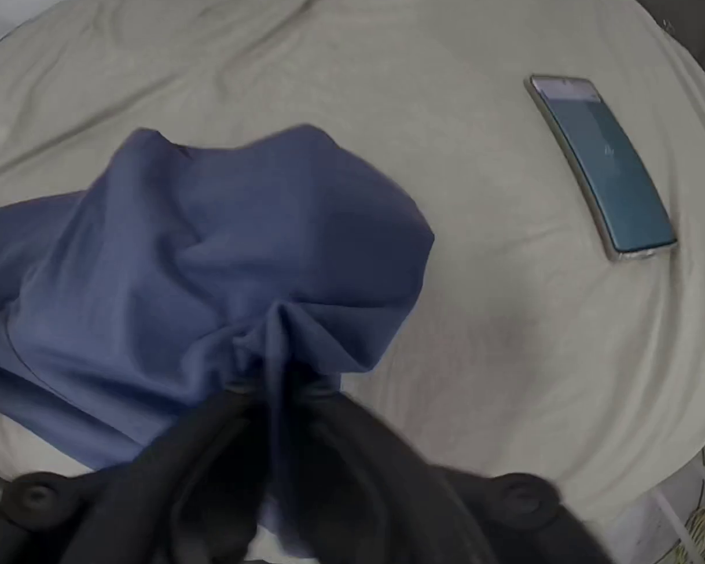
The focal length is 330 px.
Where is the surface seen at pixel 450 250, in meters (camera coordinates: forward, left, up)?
(0.172, -0.053, 0.015)

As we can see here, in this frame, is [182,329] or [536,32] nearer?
[182,329]

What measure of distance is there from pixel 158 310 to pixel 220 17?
33.4 cm

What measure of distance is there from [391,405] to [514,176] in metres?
0.152

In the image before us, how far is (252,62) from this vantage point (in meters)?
0.224

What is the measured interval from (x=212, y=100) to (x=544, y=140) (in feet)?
0.831

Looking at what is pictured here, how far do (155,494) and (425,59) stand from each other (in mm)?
300

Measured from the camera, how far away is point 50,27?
0.356 metres

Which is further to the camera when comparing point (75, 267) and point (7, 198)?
point (7, 198)

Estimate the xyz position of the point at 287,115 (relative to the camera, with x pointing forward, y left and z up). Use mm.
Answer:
(204, 42, 115)

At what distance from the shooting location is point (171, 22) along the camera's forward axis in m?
0.266

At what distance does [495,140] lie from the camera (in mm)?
199

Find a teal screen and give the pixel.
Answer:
(602, 170)

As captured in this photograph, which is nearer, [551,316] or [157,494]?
[157,494]

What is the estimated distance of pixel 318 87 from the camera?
214mm

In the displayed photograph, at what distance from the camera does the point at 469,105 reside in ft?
0.686

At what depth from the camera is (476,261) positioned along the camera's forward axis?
0.171 meters

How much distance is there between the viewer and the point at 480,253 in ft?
0.564
